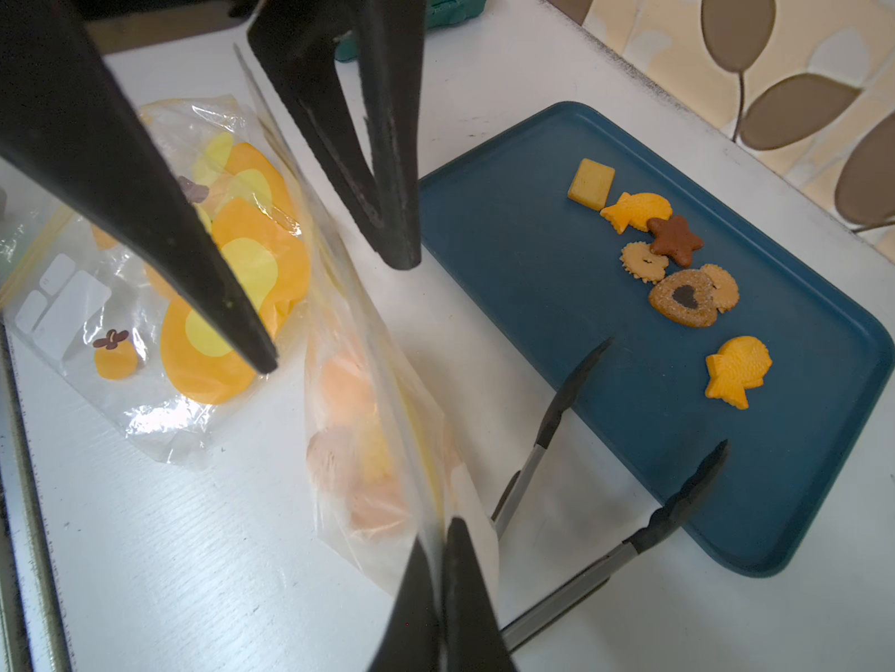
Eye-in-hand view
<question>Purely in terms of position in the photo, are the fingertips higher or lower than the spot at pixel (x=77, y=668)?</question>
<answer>higher</answer>
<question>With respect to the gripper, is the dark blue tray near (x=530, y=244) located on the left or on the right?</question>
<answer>right</answer>
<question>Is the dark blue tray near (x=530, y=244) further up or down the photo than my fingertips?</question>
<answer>up</answer>
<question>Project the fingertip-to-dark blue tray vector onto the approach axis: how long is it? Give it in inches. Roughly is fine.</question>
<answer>11</answer>
